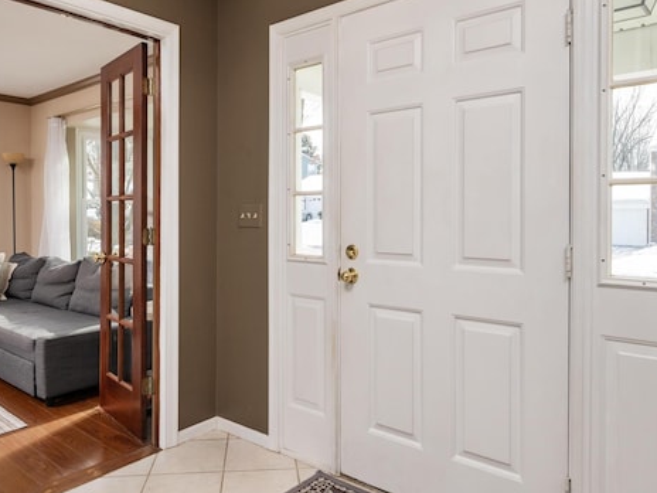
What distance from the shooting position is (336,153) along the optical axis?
243 centimetres

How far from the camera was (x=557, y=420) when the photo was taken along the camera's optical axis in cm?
193

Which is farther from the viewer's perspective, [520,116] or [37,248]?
[37,248]

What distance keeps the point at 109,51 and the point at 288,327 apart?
2.98 metres

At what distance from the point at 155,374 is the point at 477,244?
70.8 inches

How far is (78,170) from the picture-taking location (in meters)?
5.64

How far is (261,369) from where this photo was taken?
2.81 metres

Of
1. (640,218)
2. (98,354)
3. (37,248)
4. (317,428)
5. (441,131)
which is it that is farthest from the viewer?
(37,248)

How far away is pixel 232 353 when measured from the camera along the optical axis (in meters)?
2.93

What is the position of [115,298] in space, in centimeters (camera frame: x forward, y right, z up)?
(319, -131, -32)

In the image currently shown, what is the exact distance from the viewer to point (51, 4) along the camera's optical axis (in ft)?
7.16

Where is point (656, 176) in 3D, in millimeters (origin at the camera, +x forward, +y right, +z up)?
(1727, 1018, 222)

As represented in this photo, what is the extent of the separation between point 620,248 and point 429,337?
2.51 feet

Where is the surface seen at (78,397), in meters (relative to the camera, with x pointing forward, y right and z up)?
(3.51, -1.69, -1.02)

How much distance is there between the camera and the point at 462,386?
7.00 feet

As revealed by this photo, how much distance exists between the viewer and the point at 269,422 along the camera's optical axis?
2768mm

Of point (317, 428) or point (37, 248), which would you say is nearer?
point (317, 428)

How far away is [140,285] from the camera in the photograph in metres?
2.78

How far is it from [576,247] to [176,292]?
189 centimetres

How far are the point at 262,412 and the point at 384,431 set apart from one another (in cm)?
74

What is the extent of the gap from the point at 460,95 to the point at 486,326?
34.9 inches

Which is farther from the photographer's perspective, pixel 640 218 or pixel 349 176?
pixel 349 176

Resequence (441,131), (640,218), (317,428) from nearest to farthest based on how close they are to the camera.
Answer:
(640,218) → (441,131) → (317,428)
